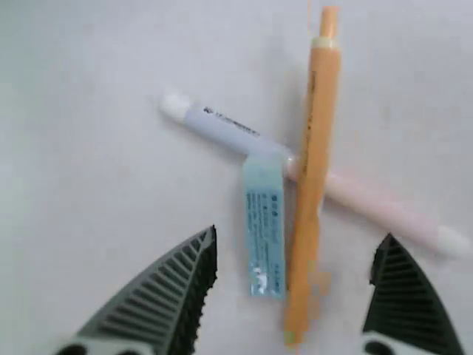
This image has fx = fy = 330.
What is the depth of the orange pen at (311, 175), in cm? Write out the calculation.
Real size ≈ 1.2 cm
Endpoints: (299, 174), (325, 177)
Apparent size = sqrt((325 - 299)^2 + (177 - 174)^2) = 26 px
Distance = focal length * real size / apparent size = 330 * 1.2 / 26 = 15.2 cm
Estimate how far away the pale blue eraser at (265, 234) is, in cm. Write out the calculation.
Real size ≈ 6.7 cm
Endpoints: (262, 156), (268, 295)
Apparent size = sqrt((268 - 262)^2 + (295 - 156)^2) = 139 px
Distance = focal length * real size / apparent size = 330 * 6.7 / 139 = 15.9 cm
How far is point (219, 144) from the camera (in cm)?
16.9
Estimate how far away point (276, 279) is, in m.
0.159
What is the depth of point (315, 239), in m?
0.156
